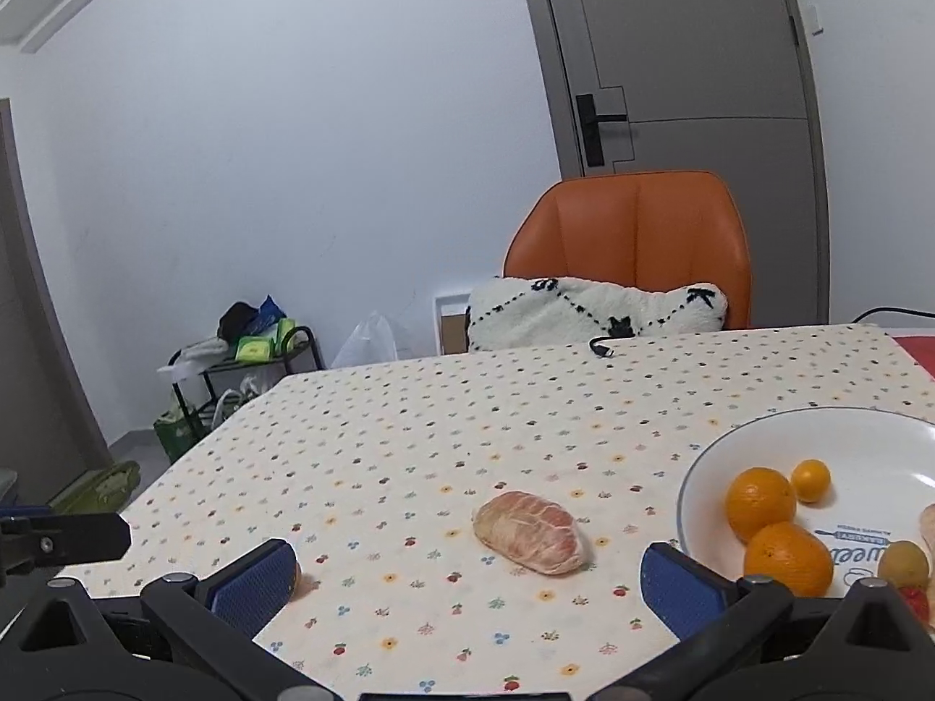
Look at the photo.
What depth would a depth sensor at the camera report for the peeled pink citrus segment at (528, 530)? [centimetres] Roughly is fine. Number only.

29

What width must the gripper clear to close on the peeled pink citrus segment at (528, 530)? [centimetres] Roughly is fine. Number only.

4

Judging from the image, how far is the white plate at (894, 464) from the peeled pink citrus segment at (528, 530)? [centimetres] Roughly is fine. Number only.

23

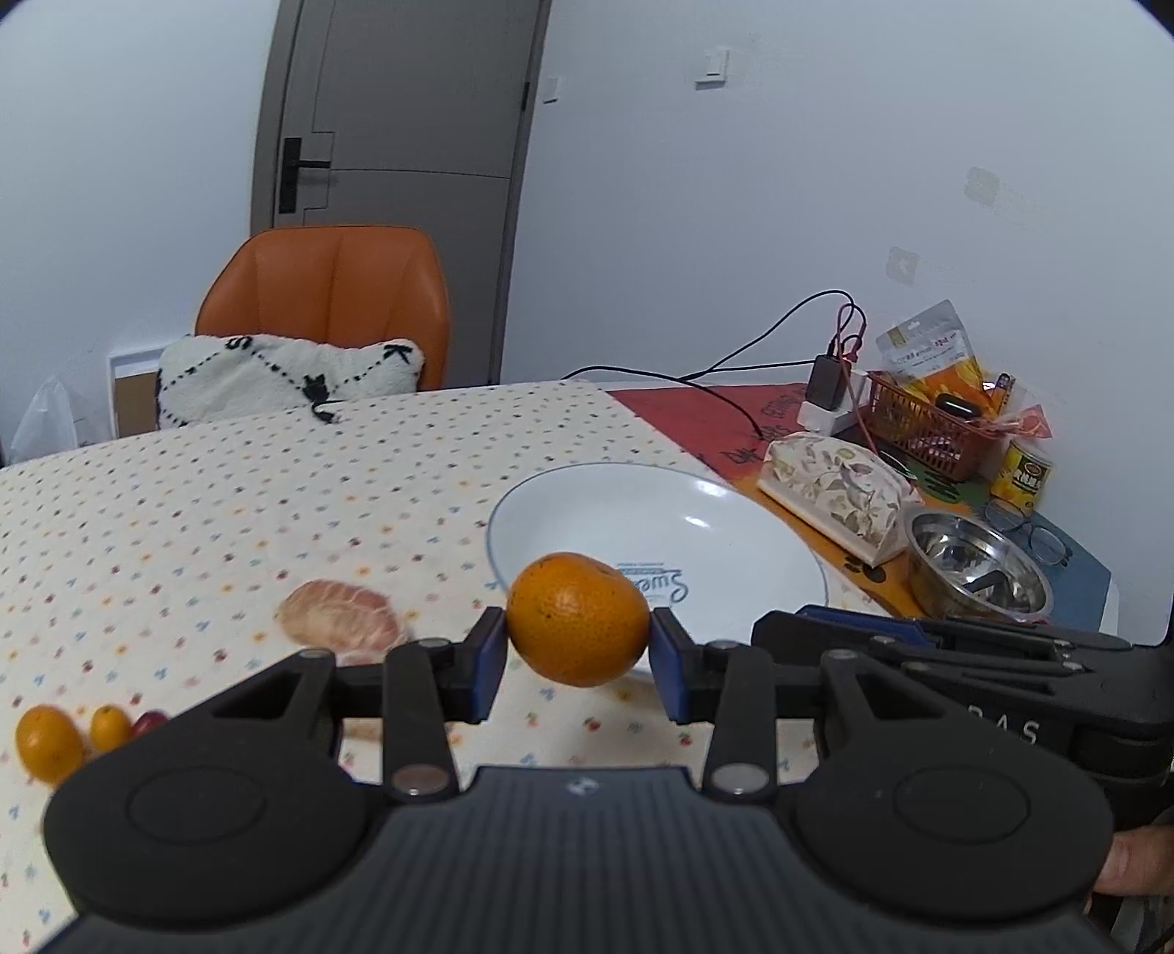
What depth would a depth sensor at the camera report for the small orange at (577, 617)? [centimetres] Roughly is fine. Number only.

13

What width must the gripper clear to close on the small orange at (577, 617)? [centimetres] Roughly is fine. Number only.

4

Judging from the image, how far is the small orange at (577, 617) from the white bowl at (706, 555)? [centimetres] Roughly is fine. Number only.

25

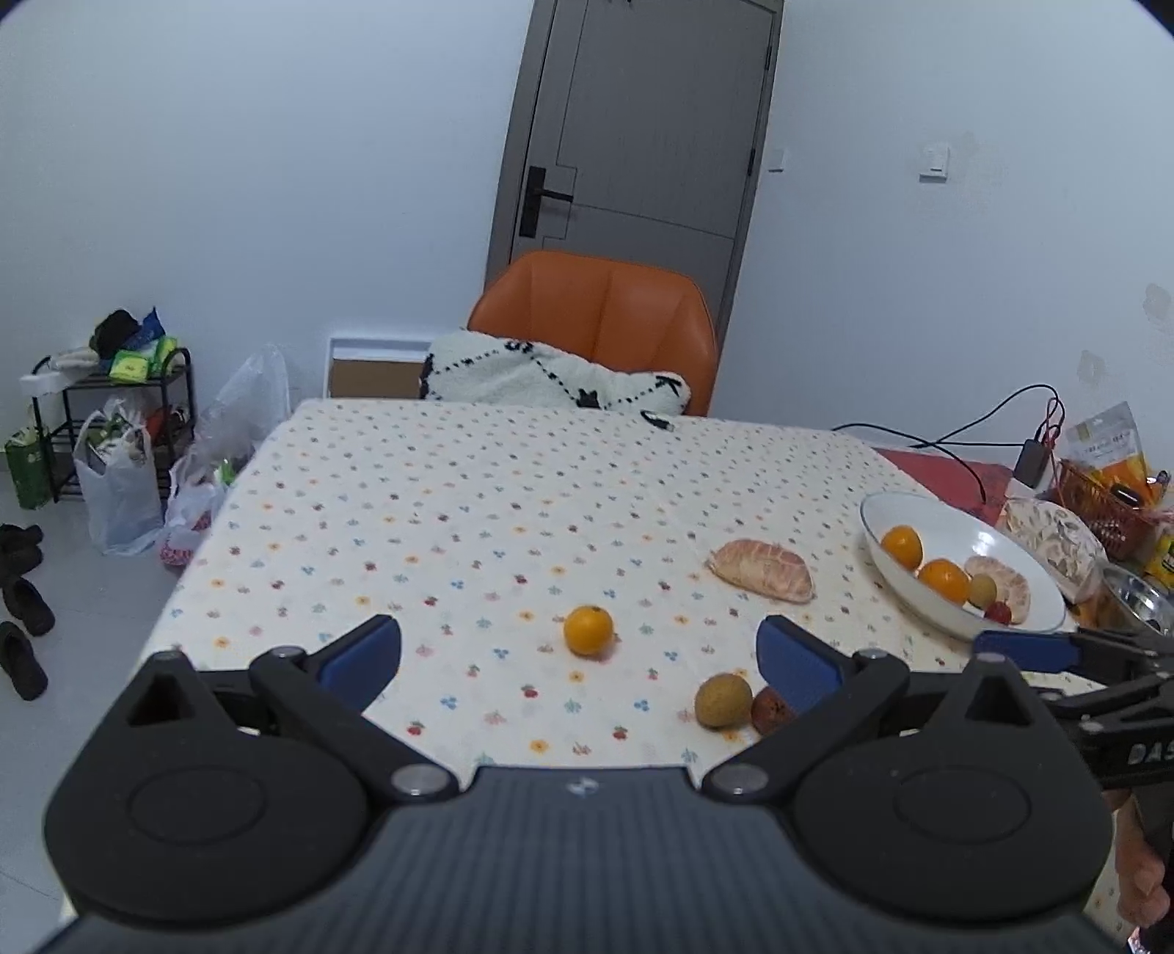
What depth would a depth sensor at the camera report for the small yellow-brown round fruit at (588, 630)? [centimetres] Roughly is fine. Number only.

26

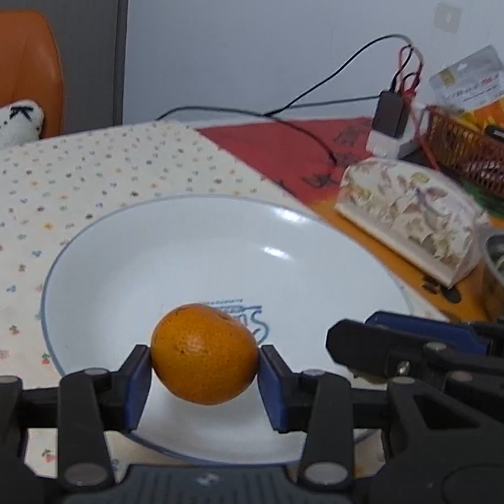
What depth would a depth sensor at the camera report for the white bowl at (271, 265)? [centimetres] Roughly is fine. Number only.

29

